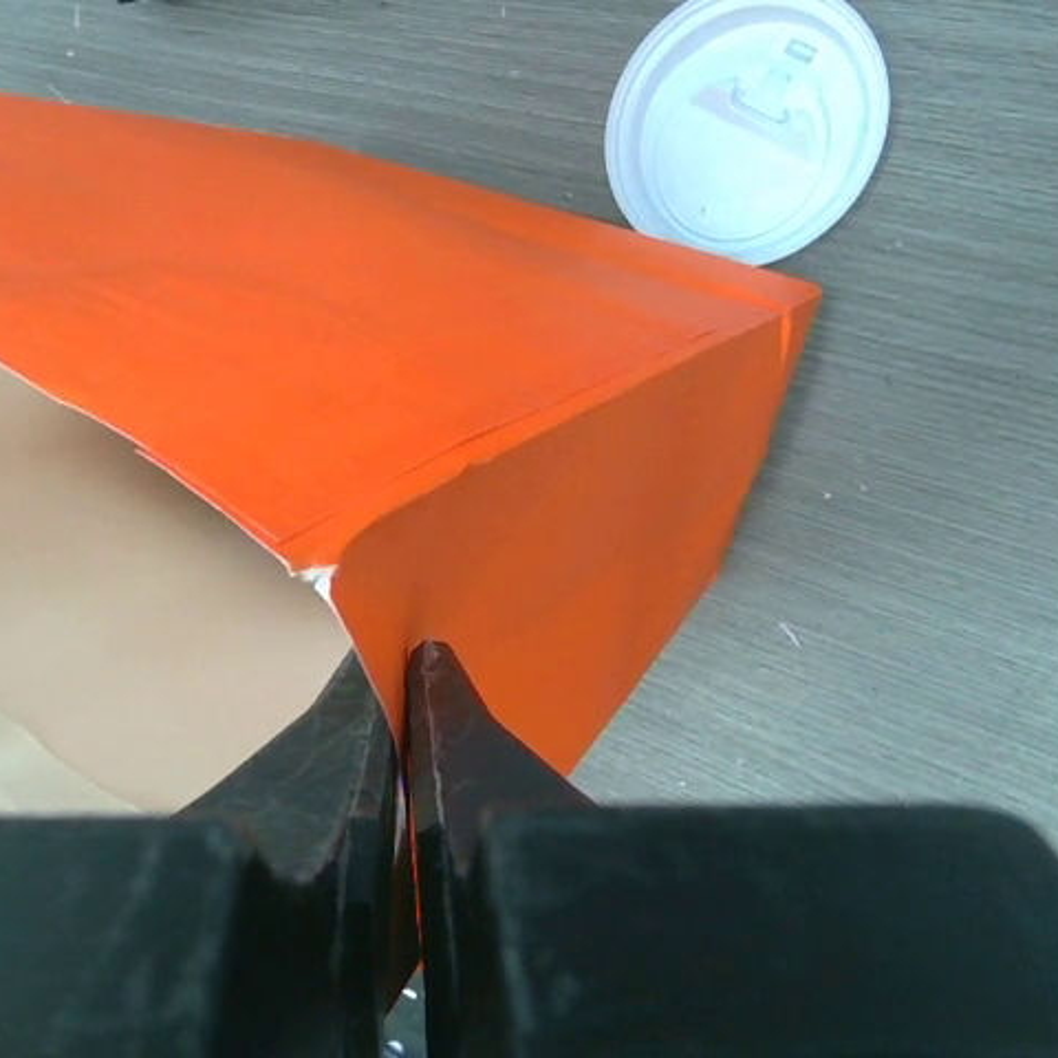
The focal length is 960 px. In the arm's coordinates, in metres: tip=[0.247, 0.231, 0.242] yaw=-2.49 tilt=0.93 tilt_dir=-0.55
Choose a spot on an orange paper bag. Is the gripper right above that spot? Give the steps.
Orange paper bag: at (236, 406)
Spot straight below the gripper: (682, 574)
Gap right in the image ~ -0.012 m
Gap up in the image ~ 0.037 m
Image right, in the arm's axes = (cos(yaw), sin(yaw)) = (cos(-2.49), sin(-2.49)) = (-0.795, -0.606)
Image up, in the arm's axes = (-sin(yaw), cos(yaw)) = (0.606, -0.795)
Move = gap right * image right + gap up * image up = -0.012 * (-0.795, -0.606) + 0.037 * (0.606, -0.795) = (0.032, -0.022) m
Goal = tip + move = (0.247, 0.231) + (0.032, -0.022) = (0.279, 0.209) m
Distance to move = sqrt(0.032**2 + (-0.022)**2) = 0.039 m
Lined up (within 0.02 m)? 0.039 >= 0.02, so no
